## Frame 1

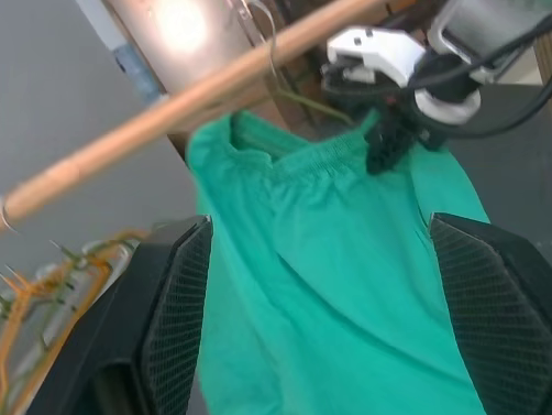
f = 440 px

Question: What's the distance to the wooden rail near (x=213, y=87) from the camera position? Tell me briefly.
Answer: Around 15.8 inches.

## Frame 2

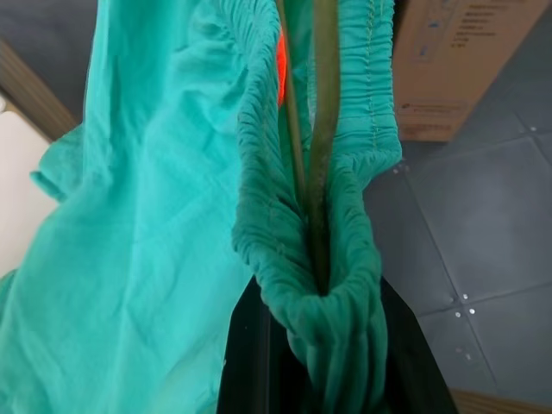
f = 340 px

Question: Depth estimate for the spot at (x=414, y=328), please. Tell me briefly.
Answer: 2.5 inches, roughly.

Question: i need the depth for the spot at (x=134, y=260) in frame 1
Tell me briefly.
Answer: 3.1 inches from the camera.

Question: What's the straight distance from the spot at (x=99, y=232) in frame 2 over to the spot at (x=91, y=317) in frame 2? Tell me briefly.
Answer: Straight line: 1.9 inches.

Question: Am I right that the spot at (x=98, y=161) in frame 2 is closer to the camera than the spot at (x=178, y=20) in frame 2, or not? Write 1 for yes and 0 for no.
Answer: 0

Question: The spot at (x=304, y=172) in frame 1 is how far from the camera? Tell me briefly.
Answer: 16.6 inches or so.

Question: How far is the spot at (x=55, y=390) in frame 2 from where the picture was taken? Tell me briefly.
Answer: 7.5 inches.

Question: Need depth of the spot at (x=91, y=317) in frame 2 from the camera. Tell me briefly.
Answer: Approximately 7.6 inches.

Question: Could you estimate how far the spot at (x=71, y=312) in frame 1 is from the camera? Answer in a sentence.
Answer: That's 19.2 inches.

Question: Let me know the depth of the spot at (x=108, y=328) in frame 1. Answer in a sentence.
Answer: That's 2.6 inches.

